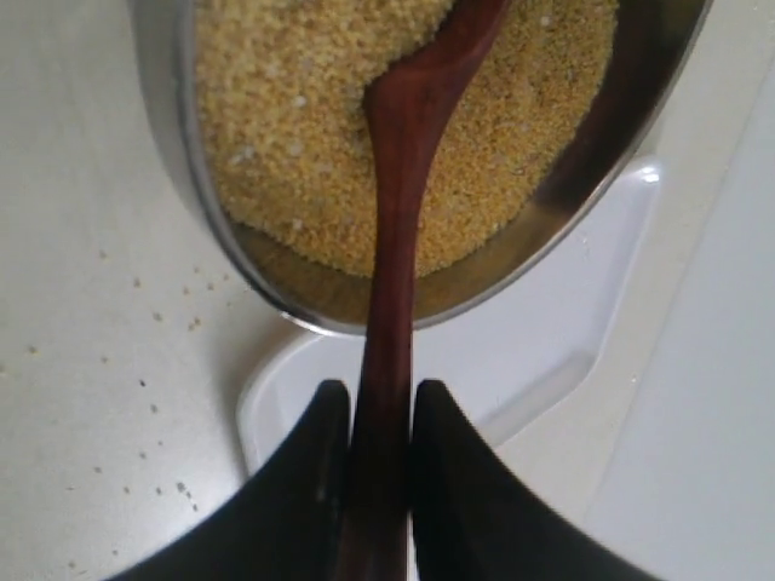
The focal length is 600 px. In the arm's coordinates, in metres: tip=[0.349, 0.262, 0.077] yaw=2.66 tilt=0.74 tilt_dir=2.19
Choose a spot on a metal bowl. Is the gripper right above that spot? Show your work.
Metal bowl: pixel (323, 299)
Going straight down, the gripper lands at: (192, 227)
Error right in the image ~ 0.003 m
Error up in the image ~ 0.015 m (measured parallel to the ground, though from here the point appears below the landing spot)
Image right, in the arm's axes = (cos(yaw), sin(yaw)) = (cos(2.66), sin(2.66)) = (-0.886, 0.463)
Image up, in the arm's axes = (-sin(yaw), cos(yaw)) = (-0.463, -0.886)
Move = error right * image right + error up * image up = 0.003 * (-0.886, 0.463) + 0.015 * (-0.463, -0.886) = (-0.010, -0.012) m
Goal = tip + move = (0.349, 0.262) + (-0.010, -0.012) = (0.339, 0.250) m
Length of the move = sqrt((-0.010)**2 + (-0.012)**2) = 0.016 m
Lined up (within 0.02 m)? 0.016 < 0.02, so yes
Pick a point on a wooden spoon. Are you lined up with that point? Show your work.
Wooden spoon: pixel (409, 103)
Going straight down, the gripper lands at: (192, 227)
Error right in the image ~ 0.027 m
Error up in the image ~ 0.052 m
Image right, in the arm's axes = (cos(yaw), sin(yaw)) = (cos(2.66), sin(2.66)) = (-0.886, 0.463)
Image up, in the arm's axes = (-sin(yaw), cos(yaw)) = (-0.463, -0.886)
Move = error right * image right + error up * image up = 0.027 * (-0.886, 0.463) + 0.052 * (-0.463, -0.886) = (-0.048, -0.034) m
Goal = tip + move = (0.349, 0.262) + (-0.048, -0.034) = (0.301, 0.228) m
Length of the move = sqrt((-0.048)**2 + (-0.034)**2) = 0.059 m
Lined up (within 0.02 m)? 0.059 >= 0.02, so no
